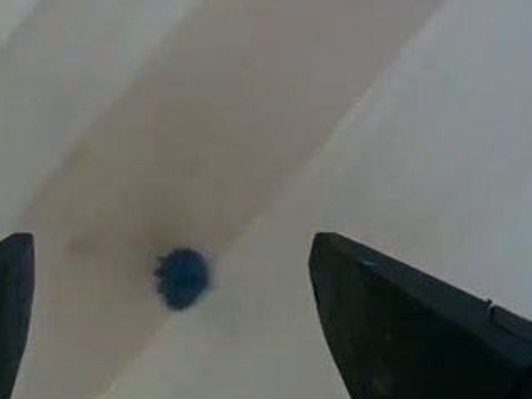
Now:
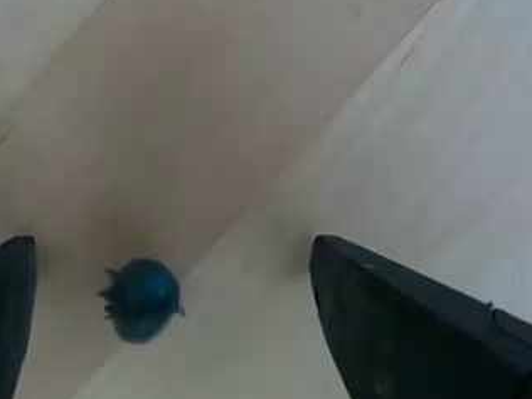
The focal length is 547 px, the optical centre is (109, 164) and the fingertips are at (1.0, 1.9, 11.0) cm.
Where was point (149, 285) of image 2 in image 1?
[187, 269]
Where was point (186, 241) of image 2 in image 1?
[215, 234]
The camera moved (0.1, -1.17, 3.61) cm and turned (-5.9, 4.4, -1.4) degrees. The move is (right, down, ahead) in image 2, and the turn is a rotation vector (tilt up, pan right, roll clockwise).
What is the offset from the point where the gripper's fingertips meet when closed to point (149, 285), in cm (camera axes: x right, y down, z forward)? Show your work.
Match in image 1: (187, 269)
Lens distortion: small
With the camera's turn undone = (187, 269) rotated by (5.9, -4.4, 1.4) degrees = (142, 212)
Shift in y = 212 - 285 = -73 px
Pixels from centre = 212 - 164 = 48 px
Depth = (focal length * move down - pixels from centre * move ahead) / shift = (547 * (-1.17) - 48 * 3.61) / (-73) = (-639.99 - 173.28) / (-73) = -813.27 / (-73) = 11.1 cm
Right of the camera = (x - centre x) * depth / focal length = (149 - 109) * 11.1 / 547 = 0.8 cm
Down from the camera = (y - centre y) * depth / focal length = (285 - 164) * 11.1 / 547 = 2.5 cm
Offset = (right, down, depth) - fingertips = (0.8, 2.5, 11.1) - (1.0, 1.9, 11.0) = (-0.2, 0.6, 0.1) cm
Is that point where the fingertips would close? yes
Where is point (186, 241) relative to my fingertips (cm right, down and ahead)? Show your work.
Match in image 1: (215, 234)
Lens distortion: small
With the camera's turn undone = (215, 234) rotated by (5.9, -4.4, 1.4) degrees = (170, 179)
Shift in y = 179 - 241 = -62 px
Pixels from centre = 179 - 164 = 15 px
Depth = (focal length * move down - pixels from centre * move ahead) / shift = (547 * (-1.17) - 15 * 3.61) / (-62) = (-639.99 - 54.15) / (-62) = -694.14 / (-62) = 11.2 cm
Right of the camera = (x - centre x) * depth / focal length = (186 - 109) * 11.2 / 547 = 1.6 cm
Down from the camera = (y - centre y) * depth / focal length = (241 - 164) * 11.2 / 547 = 1.6 cm
Offset = (right, down, depth) - fingertips = (1.6, 1.6, 11.2) - (1.0, 1.9, 11.0) = (0.6, -0.3, 0.2) cm
Is that point where the fingertips would close? yes
